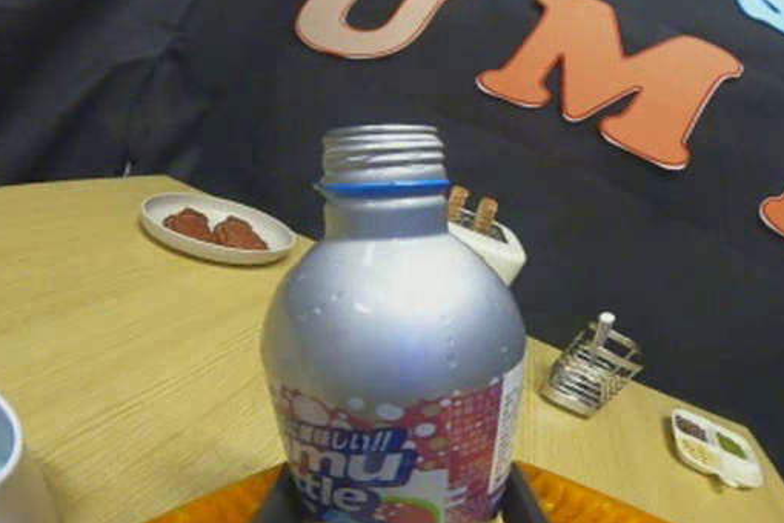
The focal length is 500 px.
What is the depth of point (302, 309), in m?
0.11
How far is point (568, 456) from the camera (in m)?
0.47
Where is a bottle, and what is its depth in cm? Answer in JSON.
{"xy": [392, 349], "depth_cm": 10.3}
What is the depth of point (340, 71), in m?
0.82
